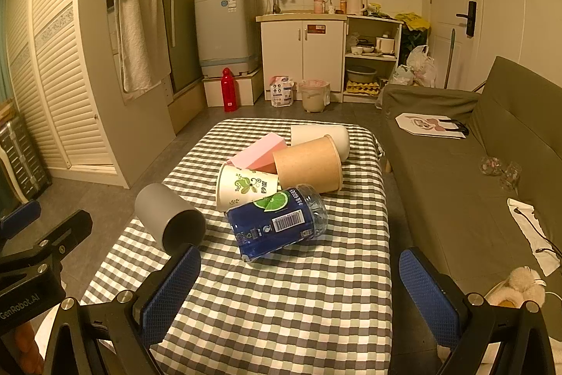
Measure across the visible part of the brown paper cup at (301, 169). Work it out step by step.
Real span ≈ 8.7 cm
Edge pixels: (278, 175), (340, 161)
Span in the image = sqrt((340 - 278)^2 + (175 - 161)^2) = 64 px
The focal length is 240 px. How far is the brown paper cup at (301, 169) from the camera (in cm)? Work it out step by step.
Distance = focal length * real span / span in the image = 240 * 8.7 / 64 = 32.6 cm
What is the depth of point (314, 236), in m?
0.291
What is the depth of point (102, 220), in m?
0.943
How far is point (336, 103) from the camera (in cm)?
202.7
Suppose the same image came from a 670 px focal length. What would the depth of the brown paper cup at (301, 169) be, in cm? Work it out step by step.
Distance = focal length * real span / span in the image = 670 * 8.7 / 64 = 91.1 cm
